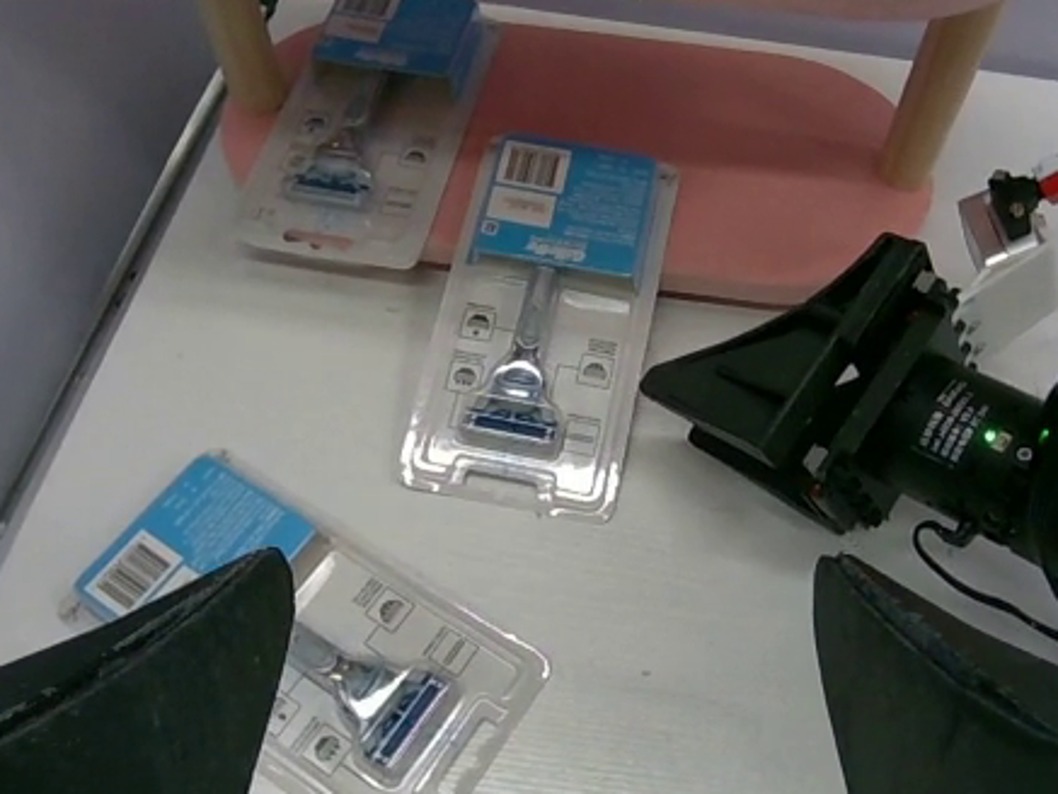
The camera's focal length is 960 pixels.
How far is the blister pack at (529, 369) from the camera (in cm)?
48.9
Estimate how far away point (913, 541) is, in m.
0.445
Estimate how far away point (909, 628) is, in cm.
10.8
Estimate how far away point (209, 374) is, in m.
0.478
